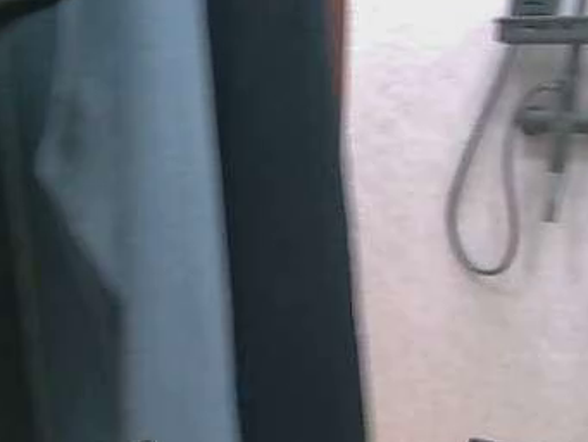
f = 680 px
[request] Checking: how far is the surface at 364,87 from my camera right now?
[reply] 1.56 m
[request] So how far away from us is the surface at 450,189 in this picture?
[reply] 1.51 m
[request] How much distance separates the camera from the surface at 464,73?
[reply] 1.46 m
[request] Not the pixel distance, the real one: how far is the surface at 471,377 from the surface at 450,189?
[reply] 0.44 m
[request] 0.73 m: is the surface at 471,377 farther than that from the camera? (yes/no)
[reply] yes
[request] Say whether the surface at 383,363 is located less than 2.1 m from the camera that shot this. (yes/no)
[reply] yes
